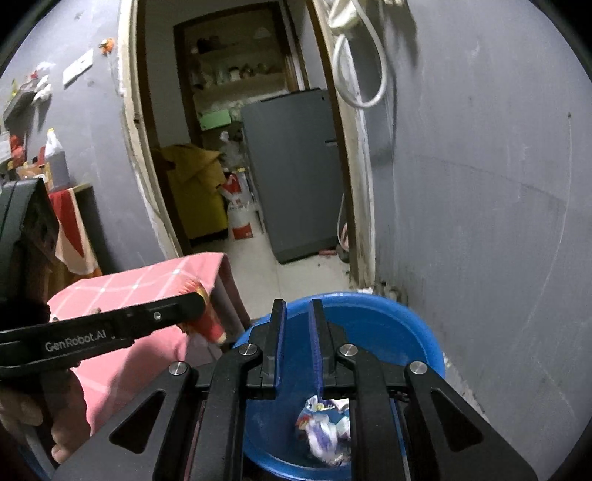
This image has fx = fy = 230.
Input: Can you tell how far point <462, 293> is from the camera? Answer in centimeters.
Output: Maybe 47.2 cm.
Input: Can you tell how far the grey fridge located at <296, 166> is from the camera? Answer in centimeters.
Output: Maybe 102.6 cm.
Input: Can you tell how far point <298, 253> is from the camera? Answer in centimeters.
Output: Maybe 123.1 cm.
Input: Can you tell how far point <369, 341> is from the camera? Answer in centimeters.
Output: Maybe 33.3 cm.
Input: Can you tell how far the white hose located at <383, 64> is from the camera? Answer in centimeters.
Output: Maybe 45.3 cm.
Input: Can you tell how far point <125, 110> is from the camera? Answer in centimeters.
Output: Maybe 49.4 cm.
